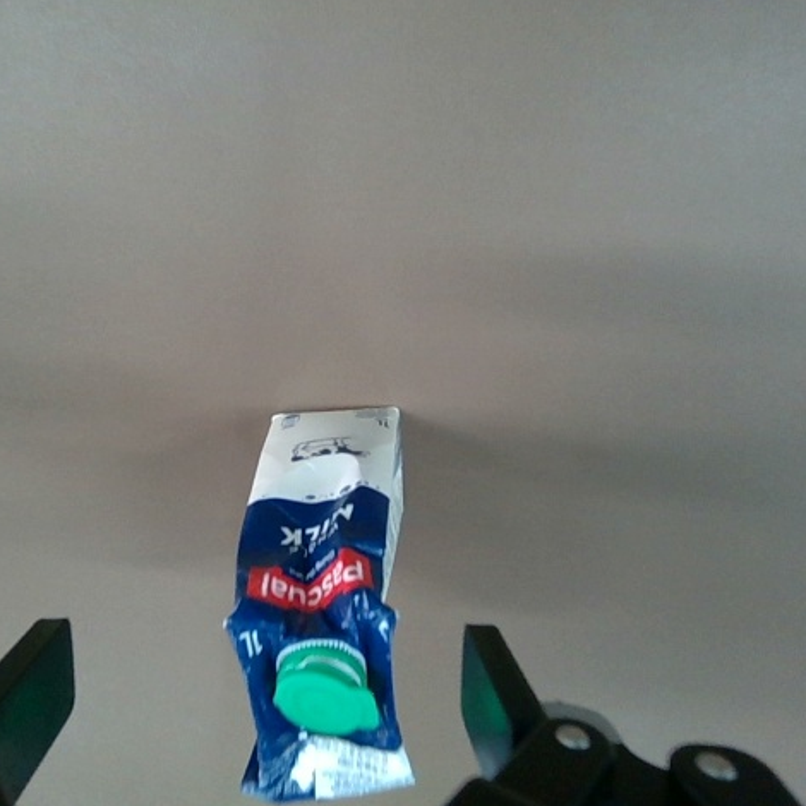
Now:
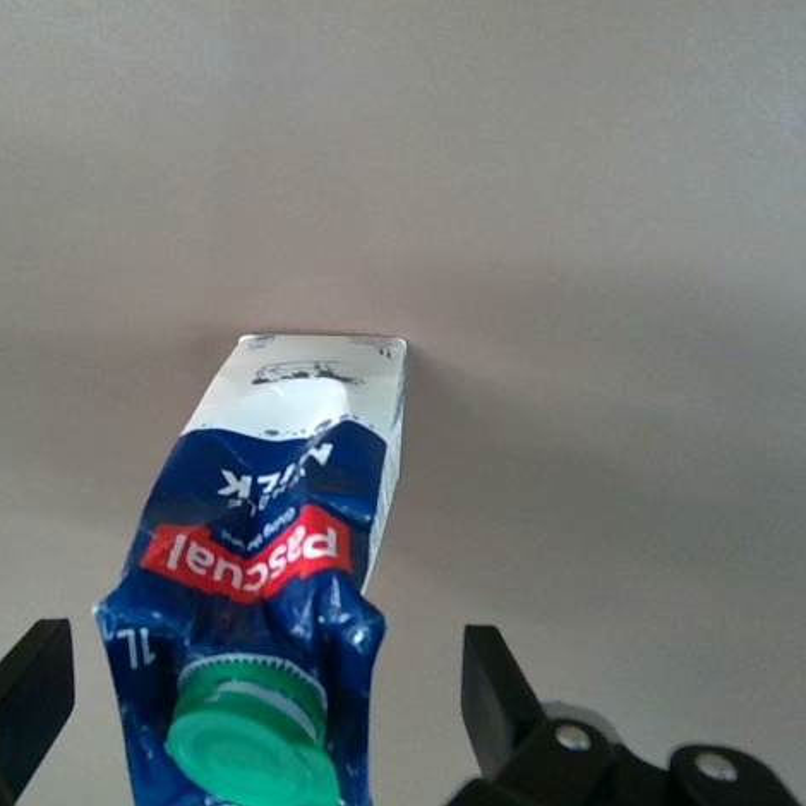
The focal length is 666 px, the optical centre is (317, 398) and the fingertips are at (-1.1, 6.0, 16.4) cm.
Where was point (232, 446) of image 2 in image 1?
[285, 509]
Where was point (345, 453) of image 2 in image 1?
[362, 510]
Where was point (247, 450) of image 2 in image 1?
[296, 511]
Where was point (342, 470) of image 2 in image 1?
[361, 522]
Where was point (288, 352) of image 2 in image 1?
[312, 430]
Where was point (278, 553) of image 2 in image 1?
[327, 579]
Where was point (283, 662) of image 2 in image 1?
[338, 643]
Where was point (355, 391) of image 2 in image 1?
[364, 462]
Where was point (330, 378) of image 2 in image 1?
[345, 452]
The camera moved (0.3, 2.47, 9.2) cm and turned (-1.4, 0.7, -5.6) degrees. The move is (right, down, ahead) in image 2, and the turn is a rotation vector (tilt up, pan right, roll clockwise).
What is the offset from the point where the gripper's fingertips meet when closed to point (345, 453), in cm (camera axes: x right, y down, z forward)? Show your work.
Match in image 1: (362, 510)
Lens distortion: small
With the camera's turn undone = (362, 510) rotated by (1.4, -0.7, 5.6) degrees = (343, 497)
Disparity in y = 497 - 453 = 44 px
Pixels from centre = 497 - 398 = 99 px
Depth = (focal length * move down - pixels from centre * move ahead) / disparity = (666 * 2.47 - 99 * 9.2) / 44 = (1645.02 - 910.8) / 44 = 734.22 / 44 = 16.7 cm
Right of the camera = (x - centre x) * depth / focal length = (345 - 317) * 16.7 / 666 = 0.7 cm
Down from the camera = (y - centre y) * depth / focal length = (453 - 398) * 16.7 / 666 = 1.4 cm
From the fingertips = (right, down, depth) - fingertips = (0.7, 1.4, 16.7) - (-1.1, 6.0, 16.4) = (1.8, -4.6, 0.3) cm
Between the fingers? no
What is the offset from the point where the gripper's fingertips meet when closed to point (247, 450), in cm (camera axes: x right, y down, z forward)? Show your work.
Match in image 1: (296, 511)
Lens distortion: small
With the camera's turn undone = (296, 511) rotated by (1.4, -0.7, 5.6) degrees = (278, 491)
Disparity in y = 491 - 450 = 41 px
Pixels from centre = 491 - 398 = 93 px
Depth = (focal length * move down - pixels from centre * move ahead) / disparity = (666 * 2.47 - 93 * 9.2) / 41 = (1645.02 - 855.6) / 41 = 789.42 / 41 = 19.3 cm
Right of the camera = (x - centre x) * depth / focal length = (247 - 317) * 19.3 / 666 = -2.0 cm
Down from the camera = (y - centre y) * depth / focal length = (450 - 398) * 19.3 / 666 = 1.5 cm
From the fingertips = (right, down, depth) - fingertips = (-2.0, 1.5, 19.3) - (-1.1, 6.0, 16.4) = (-0.9, -4.5, 2.9) cm
Between the fingers? no
